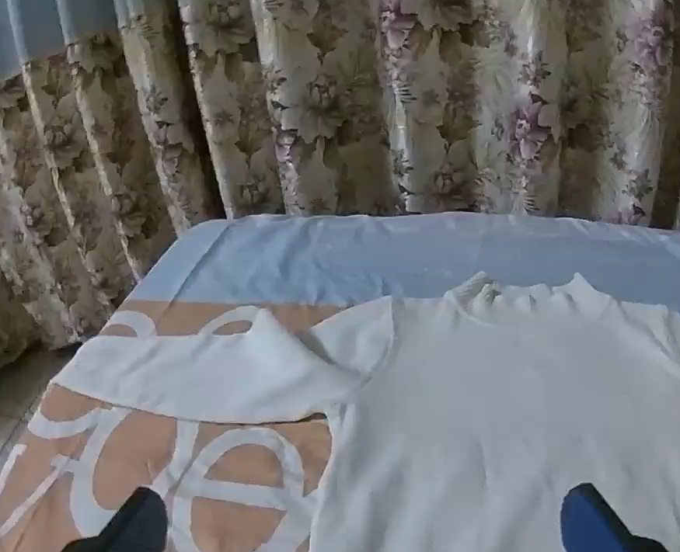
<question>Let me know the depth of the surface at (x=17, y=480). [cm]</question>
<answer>Its depth is about 35.8 cm.</answer>
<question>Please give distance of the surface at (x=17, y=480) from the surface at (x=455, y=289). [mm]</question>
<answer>I'd say 508 mm.</answer>
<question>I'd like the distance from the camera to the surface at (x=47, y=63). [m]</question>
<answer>I'd estimate 0.856 m.</answer>
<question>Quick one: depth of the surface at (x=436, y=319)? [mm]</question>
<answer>The surface at (x=436, y=319) sits about 496 mm away.</answer>
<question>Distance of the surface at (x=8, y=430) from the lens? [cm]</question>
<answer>About 121.9 cm.</answer>
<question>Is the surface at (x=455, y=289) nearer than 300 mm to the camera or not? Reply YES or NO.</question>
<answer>NO</answer>
